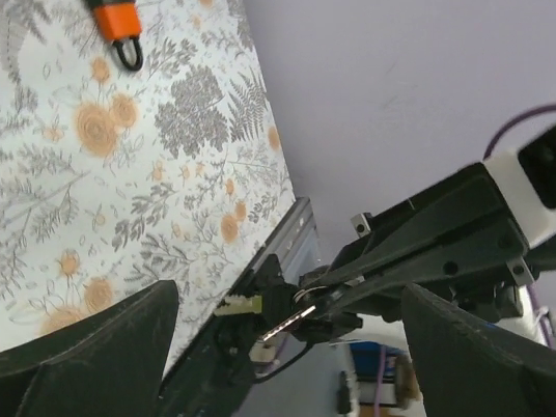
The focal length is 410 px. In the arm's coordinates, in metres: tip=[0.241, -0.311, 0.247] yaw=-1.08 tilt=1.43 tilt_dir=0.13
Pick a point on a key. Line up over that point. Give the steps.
Key: pixel (286, 325)
Spot straight below the gripper: left of the picture
Error right in the picture ≈ 0.067 m
Error up in the picture ≈ -0.004 m
Picture right, in the arm's axes = (cos(yaw), sin(yaw)) = (cos(-1.08), sin(-1.08)) = (0.471, -0.882)
Picture up, in the arm's axes = (-sin(yaw), cos(yaw)) = (0.882, 0.471)
Move = error right · picture right + error up · picture up = 0.067 · (0.471, -0.882) + (-0.004) · (0.882, 0.471) = (0.028, -0.061) m
Goal = tip + move = (0.241, -0.311) + (0.028, -0.061) = (0.269, -0.372) m
Distance to move = √(0.028² + (-0.061)²) = 0.067 m
Already lined up (within 0.02 m)? 0.067 ≥ 0.02, so no
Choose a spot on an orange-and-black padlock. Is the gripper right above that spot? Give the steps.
Orange-and-black padlock: pixel (116, 17)
Spot straight below the gripper: left of the picture
Error right in the picture ≈ 0.058 m
Error up in the picture ≈ 0.264 m
Picture right, in the arm's axes = (cos(yaw), sin(yaw)) = (cos(-1.08), sin(-1.08)) = (0.471, -0.882)
Picture up, in the arm's axes = (-sin(yaw), cos(yaw)) = (0.882, 0.471)
Move = error right · picture right + error up · picture up = 0.058 · (0.471, -0.882) + 0.264 · (0.882, 0.471) = (0.260, 0.073) m
Goal = tip + move = (0.241, -0.311) + (0.260, 0.073) = (0.501, -0.238) m
Distance to move = √(0.260² + 0.073²) = 0.270 m
Lined up (within 0.02 m)? 0.270 ≥ 0.02, so no
